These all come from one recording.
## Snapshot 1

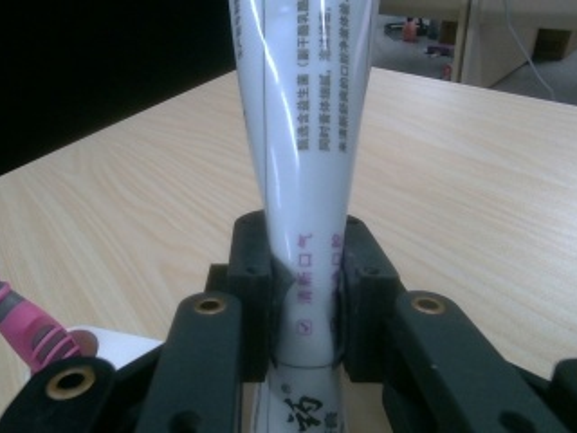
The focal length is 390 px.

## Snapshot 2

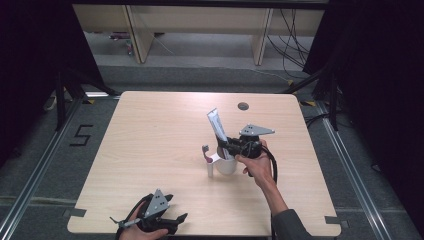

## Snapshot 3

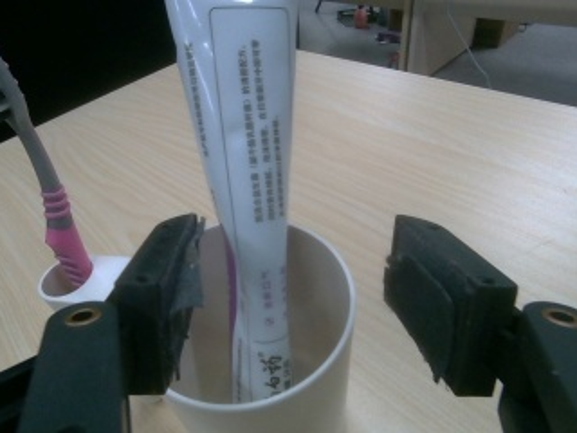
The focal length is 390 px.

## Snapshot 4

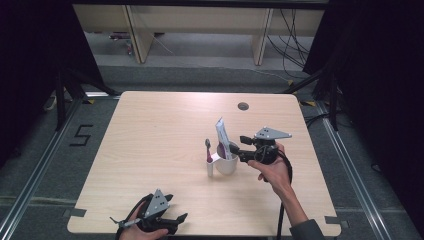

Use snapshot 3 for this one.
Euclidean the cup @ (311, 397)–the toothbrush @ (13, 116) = 12.2 cm
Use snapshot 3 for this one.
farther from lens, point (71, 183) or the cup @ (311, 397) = point (71, 183)
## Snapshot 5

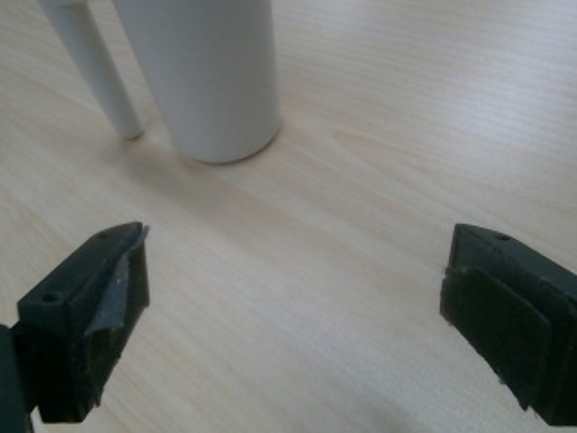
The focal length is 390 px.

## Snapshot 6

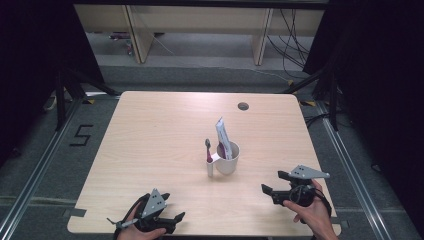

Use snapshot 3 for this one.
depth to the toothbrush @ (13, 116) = 11.3 cm
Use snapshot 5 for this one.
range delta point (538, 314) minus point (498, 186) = -13.2 cm
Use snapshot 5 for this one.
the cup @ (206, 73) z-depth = 18.5 cm
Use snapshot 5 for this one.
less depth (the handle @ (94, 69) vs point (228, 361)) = point (228, 361)
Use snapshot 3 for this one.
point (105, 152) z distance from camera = 40.2 cm
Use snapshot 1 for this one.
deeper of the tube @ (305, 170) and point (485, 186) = point (485, 186)
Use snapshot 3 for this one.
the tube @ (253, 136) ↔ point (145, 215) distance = 23.3 cm
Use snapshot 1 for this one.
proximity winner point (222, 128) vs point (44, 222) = point (44, 222)
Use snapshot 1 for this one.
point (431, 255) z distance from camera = 25.1 cm
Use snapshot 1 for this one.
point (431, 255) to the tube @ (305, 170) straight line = 19.4 cm
